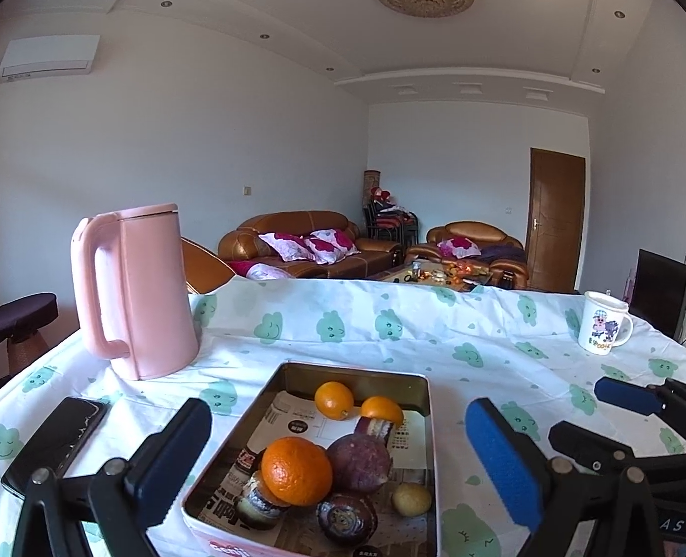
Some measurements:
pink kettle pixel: (138, 291)
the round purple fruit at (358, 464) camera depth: 0.6 ft
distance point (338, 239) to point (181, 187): 5.6 ft
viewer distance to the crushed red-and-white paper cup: crushed red-and-white paper cup not visible
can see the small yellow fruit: true
